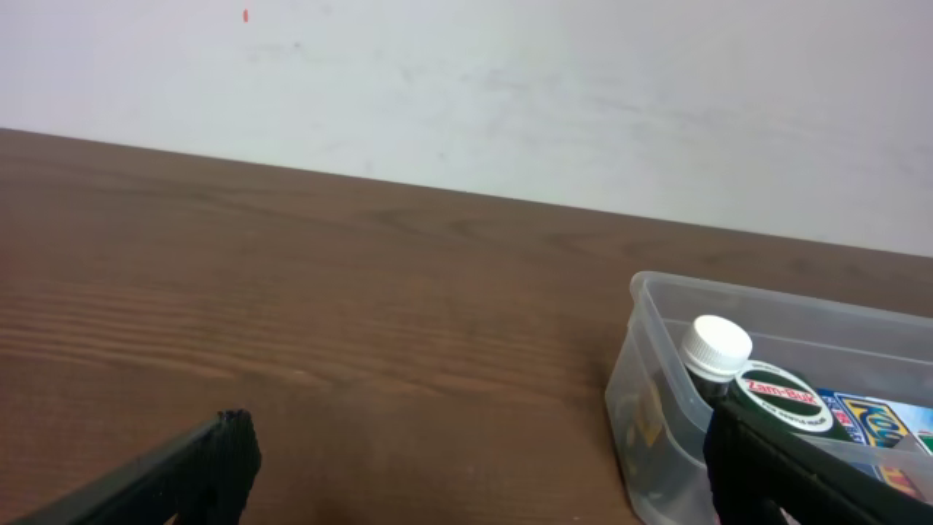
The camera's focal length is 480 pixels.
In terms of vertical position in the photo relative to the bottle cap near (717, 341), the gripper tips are further down.
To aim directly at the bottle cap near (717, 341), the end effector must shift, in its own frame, down.
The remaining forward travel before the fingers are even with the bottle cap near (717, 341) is 12 centimetres.
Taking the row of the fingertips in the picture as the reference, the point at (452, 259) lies above it.
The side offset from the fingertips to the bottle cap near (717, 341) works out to 12 centimetres to the right.
